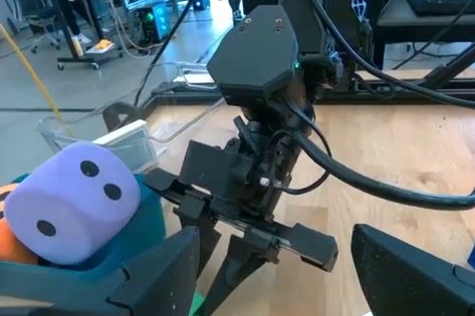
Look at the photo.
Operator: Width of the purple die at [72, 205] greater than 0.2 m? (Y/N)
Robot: N
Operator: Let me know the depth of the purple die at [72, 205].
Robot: Approximately 246 mm
